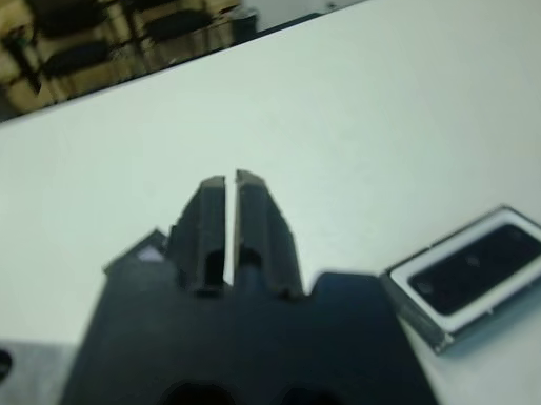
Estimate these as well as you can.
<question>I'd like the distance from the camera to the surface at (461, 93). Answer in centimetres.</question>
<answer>39.1 centimetres</answer>
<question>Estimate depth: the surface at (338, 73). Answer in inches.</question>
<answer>18.4 inches</answer>
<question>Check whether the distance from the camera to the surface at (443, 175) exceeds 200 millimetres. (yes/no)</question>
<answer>Yes</answer>
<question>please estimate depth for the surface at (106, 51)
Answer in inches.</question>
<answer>73.6 inches</answer>
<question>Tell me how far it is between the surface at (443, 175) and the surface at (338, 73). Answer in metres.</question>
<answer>0.239 metres</answer>
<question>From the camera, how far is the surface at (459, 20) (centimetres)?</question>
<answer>54.3 centimetres</answer>
